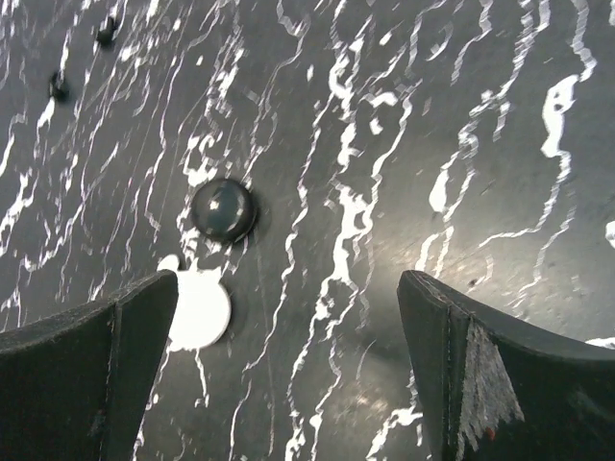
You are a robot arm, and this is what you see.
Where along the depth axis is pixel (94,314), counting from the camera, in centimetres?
Approx. 9.3 cm
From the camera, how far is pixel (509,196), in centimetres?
Approx. 23.0 cm
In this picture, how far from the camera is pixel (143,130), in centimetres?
Approx. 32.4 cm
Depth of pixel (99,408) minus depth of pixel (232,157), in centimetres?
Approx. -20.3 cm
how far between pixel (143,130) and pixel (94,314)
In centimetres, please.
Approx. 27.1 cm
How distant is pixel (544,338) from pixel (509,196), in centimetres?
Approx. 17.5 cm
